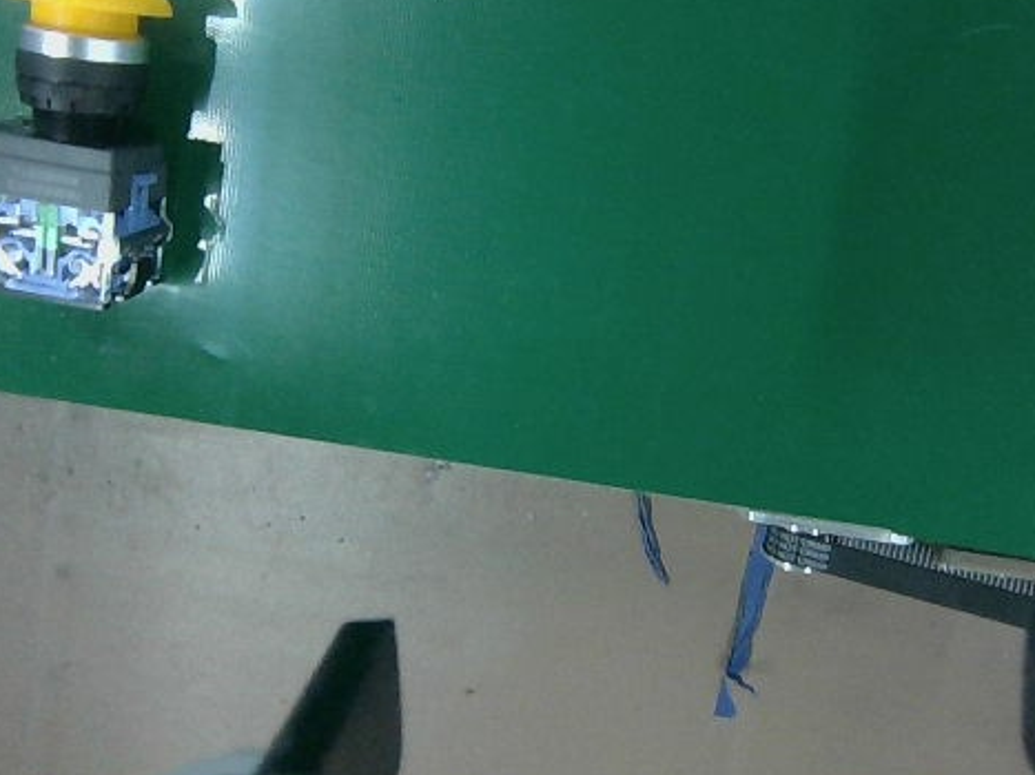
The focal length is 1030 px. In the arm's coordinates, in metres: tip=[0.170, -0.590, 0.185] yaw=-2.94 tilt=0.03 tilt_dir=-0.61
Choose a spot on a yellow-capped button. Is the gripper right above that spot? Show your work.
Yellow-capped button: pixel (80, 7)
Going straight down, the gripper lands at: (684, 439)
Error right in the picture ≈ -0.147 m
Error up in the picture ≈ 0.117 m
Picture right, in the arm's axes = (cos(yaw), sin(yaw)) = (cos(-2.94), sin(-2.94)) = (-0.980, -0.200)
Picture up, in the arm's axes = (-sin(yaw), cos(yaw)) = (0.200, -0.980)
Move = error right * picture right + error up * picture up = -0.147 * (-0.980, -0.200) + 0.117 * (0.200, -0.980) = (0.167, -0.085) m
New position = tip + move = (0.170, -0.590) + (0.167, -0.085) = (0.337, -0.675) m
Length of the move = sqrt(0.167^2 + (-0.085)^2) = 0.187 m
Lined up (within 0.02 m)? 0.187 >= 0.02, so no
